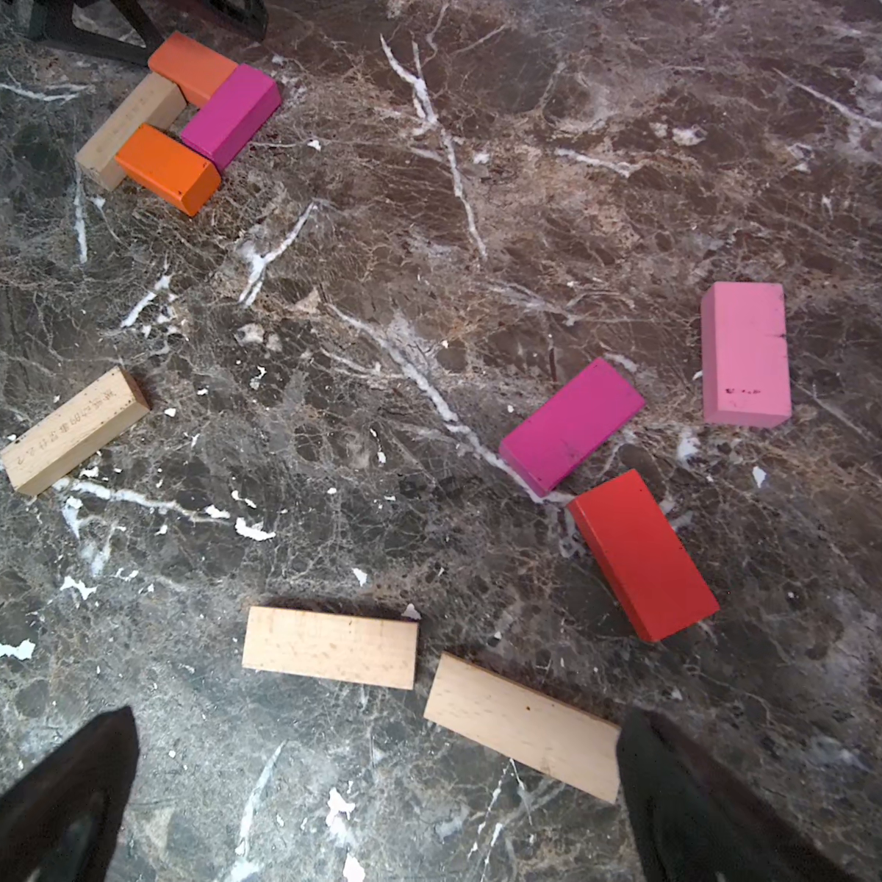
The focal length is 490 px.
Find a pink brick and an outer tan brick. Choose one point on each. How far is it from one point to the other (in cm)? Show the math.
Pink brick: at (745, 352), depth ≈ 21.9 cm
Outer tan brick: at (330, 648), depth ≈ 21.2 cm
Offset across the image ≈ 22.0 cm
Depth offset = 21.9 - 21.2 = 0.7 cm
Distance = √(offset across the image² + depth offset²) = √(22.0² + 0.7²) = 22.0 cm
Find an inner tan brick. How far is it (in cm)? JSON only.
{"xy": [522, 725], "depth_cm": 19.4}
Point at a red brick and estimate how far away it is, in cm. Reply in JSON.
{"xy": [642, 554], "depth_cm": 20.4}
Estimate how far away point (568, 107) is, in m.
0.284
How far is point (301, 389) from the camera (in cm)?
26.2
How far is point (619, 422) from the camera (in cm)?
22.0
